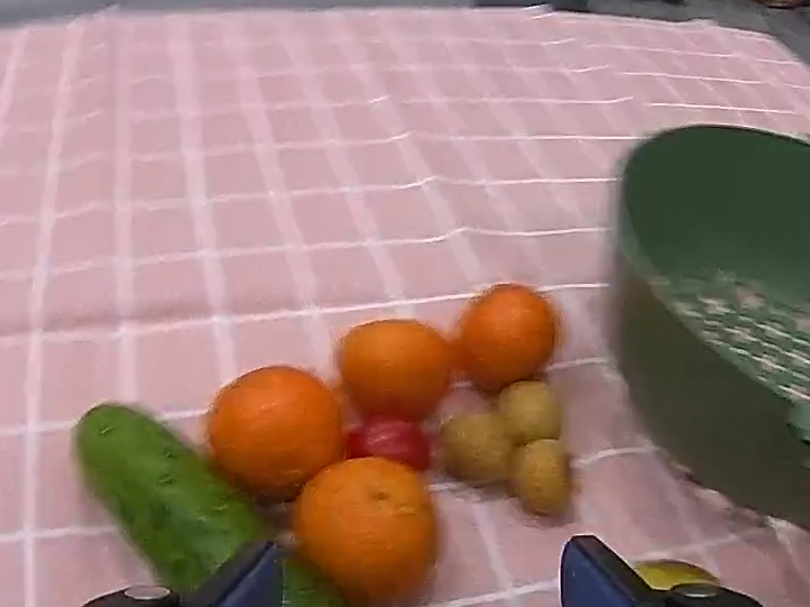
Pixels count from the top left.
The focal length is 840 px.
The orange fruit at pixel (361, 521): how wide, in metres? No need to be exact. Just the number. 0.04
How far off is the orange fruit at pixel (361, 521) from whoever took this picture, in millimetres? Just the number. 237
